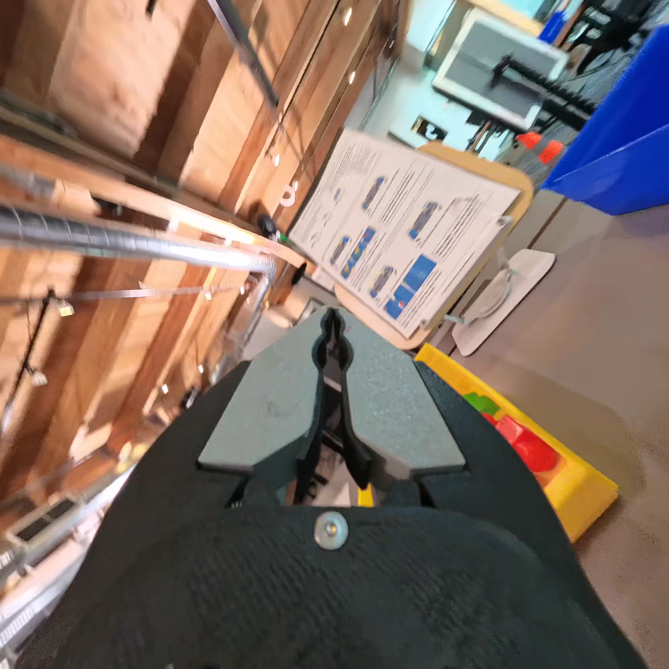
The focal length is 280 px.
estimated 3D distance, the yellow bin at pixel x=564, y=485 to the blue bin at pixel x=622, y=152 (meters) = 0.315
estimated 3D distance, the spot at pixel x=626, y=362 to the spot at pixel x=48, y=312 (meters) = 3.909
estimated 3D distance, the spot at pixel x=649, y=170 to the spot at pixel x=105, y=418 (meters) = 5.949
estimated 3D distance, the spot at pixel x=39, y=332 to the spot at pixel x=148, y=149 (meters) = 2.025
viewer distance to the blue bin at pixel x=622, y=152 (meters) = 0.272
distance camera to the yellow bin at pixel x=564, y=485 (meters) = 0.196
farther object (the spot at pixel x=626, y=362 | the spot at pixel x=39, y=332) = spot at pixel x=39, y=332
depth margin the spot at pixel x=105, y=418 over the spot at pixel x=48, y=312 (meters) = 1.746
